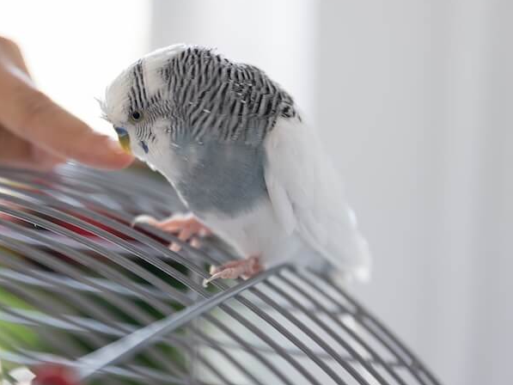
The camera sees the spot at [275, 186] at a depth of 18 inches.
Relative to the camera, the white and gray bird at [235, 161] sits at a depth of 19 inches.
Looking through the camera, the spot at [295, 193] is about 19 inches away.
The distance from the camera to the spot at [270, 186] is 19 inches.
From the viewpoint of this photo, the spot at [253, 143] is 19 inches away.
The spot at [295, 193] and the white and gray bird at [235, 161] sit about 1 inch from each other.
